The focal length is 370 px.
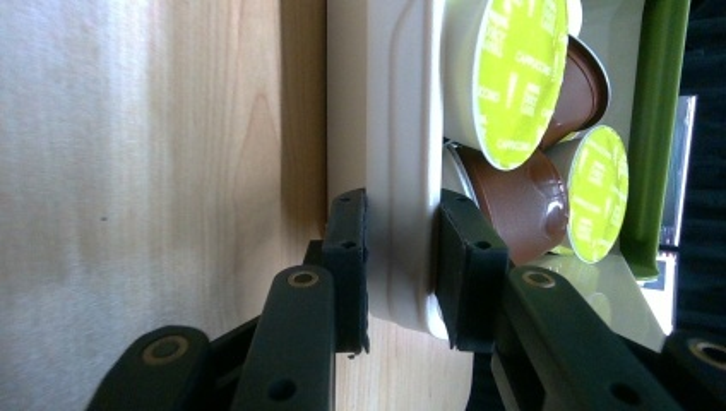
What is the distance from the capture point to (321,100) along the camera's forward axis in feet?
0.455

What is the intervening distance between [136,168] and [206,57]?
0.113 feet

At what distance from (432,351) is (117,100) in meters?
0.325

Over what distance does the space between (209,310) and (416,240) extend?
61 millimetres

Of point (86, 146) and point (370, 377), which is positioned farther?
point (370, 377)

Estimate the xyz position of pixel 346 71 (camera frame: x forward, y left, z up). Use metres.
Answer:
(0.114, 0.005, 0.041)

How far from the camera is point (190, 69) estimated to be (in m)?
0.092

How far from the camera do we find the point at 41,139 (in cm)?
6.6

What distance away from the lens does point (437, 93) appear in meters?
0.089

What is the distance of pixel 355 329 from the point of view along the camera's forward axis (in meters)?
0.077

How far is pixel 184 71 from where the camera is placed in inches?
3.55

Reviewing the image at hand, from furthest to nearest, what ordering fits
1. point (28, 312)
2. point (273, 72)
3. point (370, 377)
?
point (370, 377) → point (273, 72) → point (28, 312)

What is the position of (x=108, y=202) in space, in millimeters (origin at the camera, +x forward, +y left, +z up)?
(77, 53, 0)

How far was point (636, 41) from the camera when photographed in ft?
0.597

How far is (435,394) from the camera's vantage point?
36.6 centimetres

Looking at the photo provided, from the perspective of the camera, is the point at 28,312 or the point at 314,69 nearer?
the point at 28,312

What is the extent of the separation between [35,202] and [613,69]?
9.40 inches
